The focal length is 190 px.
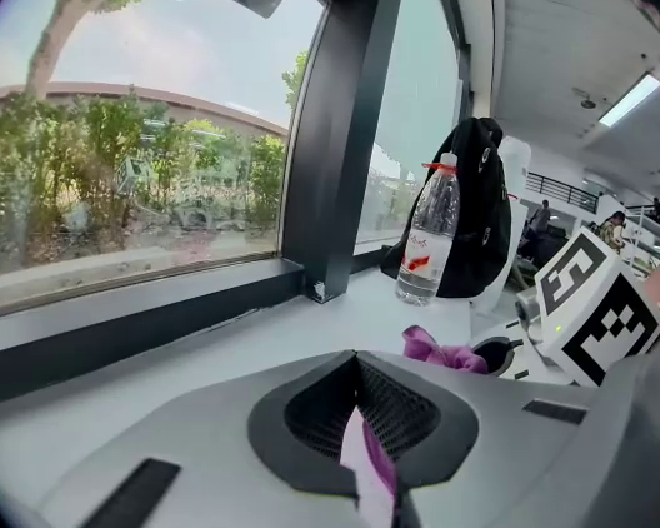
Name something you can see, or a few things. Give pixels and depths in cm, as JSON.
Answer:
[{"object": "bag", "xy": [488, 199], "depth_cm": 31.8}, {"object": "bottle", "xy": [429, 242], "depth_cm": 32.1}]

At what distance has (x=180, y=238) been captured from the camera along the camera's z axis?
0.237 meters

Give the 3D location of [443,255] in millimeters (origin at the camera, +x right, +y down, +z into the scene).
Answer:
(215, -15, 322)

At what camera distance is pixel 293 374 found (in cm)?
7.8

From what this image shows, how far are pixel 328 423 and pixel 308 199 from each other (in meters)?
0.288

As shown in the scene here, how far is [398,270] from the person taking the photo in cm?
49.2

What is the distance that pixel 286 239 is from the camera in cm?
34.4

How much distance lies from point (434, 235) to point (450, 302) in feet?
0.639

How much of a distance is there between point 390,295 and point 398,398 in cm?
34.2

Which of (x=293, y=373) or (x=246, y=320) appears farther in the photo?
(x=246, y=320)

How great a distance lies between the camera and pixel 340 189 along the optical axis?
26.3 cm

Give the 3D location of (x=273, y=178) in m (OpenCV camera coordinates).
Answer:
(-0.103, -0.151, 0.316)

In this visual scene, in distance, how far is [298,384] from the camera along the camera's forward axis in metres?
0.069

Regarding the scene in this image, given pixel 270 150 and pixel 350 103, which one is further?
pixel 270 150

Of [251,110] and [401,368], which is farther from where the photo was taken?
[251,110]

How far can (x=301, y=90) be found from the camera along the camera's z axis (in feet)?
0.881

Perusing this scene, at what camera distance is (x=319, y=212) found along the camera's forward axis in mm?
287
